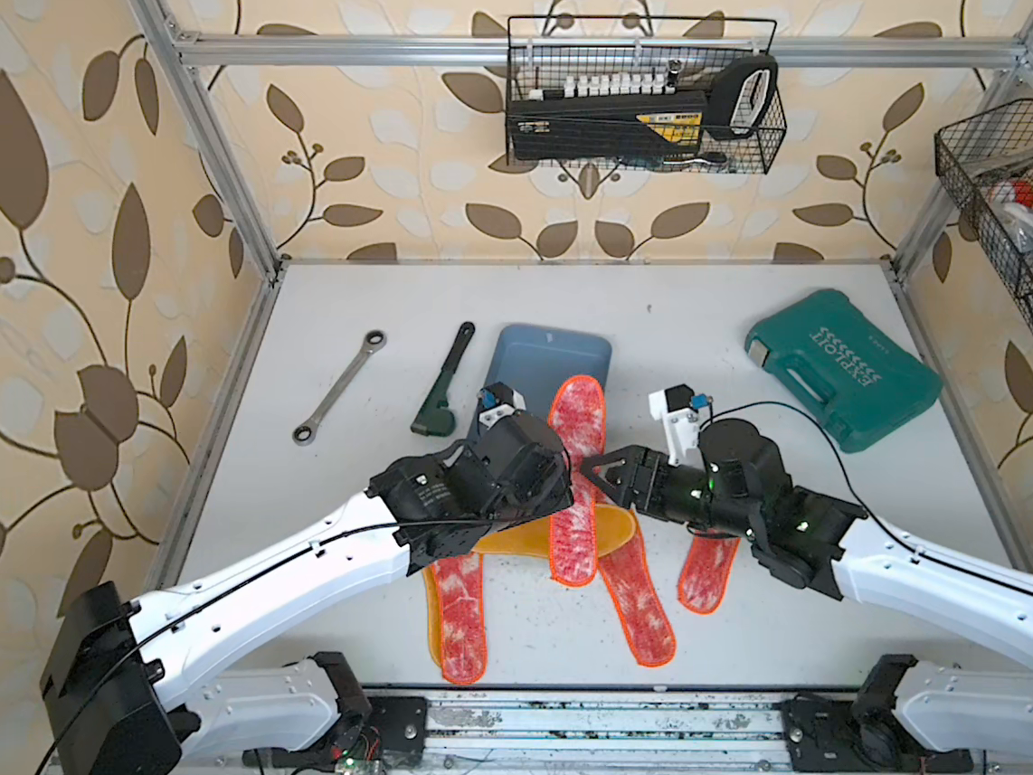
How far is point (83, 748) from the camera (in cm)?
40.7
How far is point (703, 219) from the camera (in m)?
1.189
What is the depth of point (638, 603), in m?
0.844
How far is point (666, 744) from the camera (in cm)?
76.1
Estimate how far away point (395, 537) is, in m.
0.501
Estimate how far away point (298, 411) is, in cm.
103.3
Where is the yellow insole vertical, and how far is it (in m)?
(432, 581), 0.856 m
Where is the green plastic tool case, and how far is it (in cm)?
(866, 389), 99.9 cm
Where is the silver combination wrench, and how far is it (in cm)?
(305, 435), 100.0 cm
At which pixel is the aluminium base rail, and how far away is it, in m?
(496, 757), 0.743 m
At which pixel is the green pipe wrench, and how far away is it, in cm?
(436, 418), 101.1 cm
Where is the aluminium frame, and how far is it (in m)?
(257, 247), 1.206 m
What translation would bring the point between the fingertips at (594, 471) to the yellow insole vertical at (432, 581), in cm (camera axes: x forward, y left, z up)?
7.7, 20.2, -15.7
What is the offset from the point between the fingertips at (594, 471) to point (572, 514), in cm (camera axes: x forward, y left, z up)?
-1.3, 2.7, -4.6
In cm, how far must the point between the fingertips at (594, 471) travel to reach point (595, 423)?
5.6
